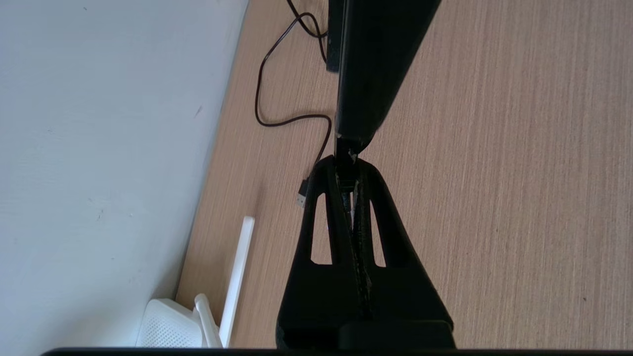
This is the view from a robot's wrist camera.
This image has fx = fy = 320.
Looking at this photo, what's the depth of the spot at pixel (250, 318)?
about 36.6 centimeters
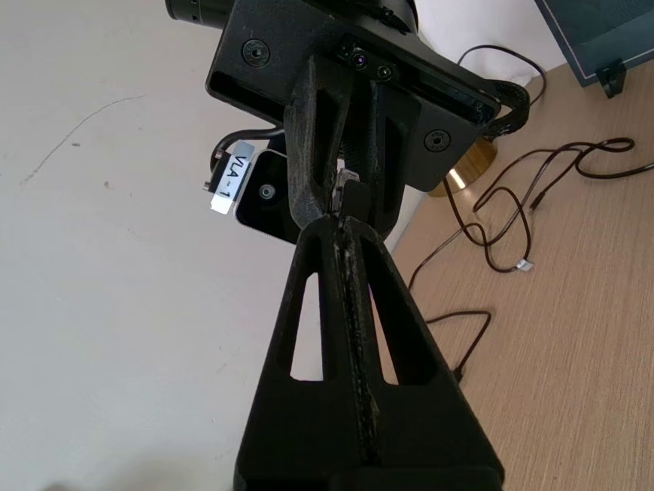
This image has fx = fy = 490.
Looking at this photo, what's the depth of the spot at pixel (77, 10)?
about 48.5 centimeters
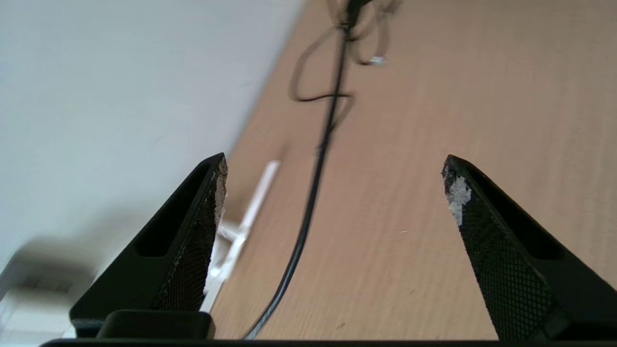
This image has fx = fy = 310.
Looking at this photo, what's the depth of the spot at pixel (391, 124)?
about 40.4 centimeters
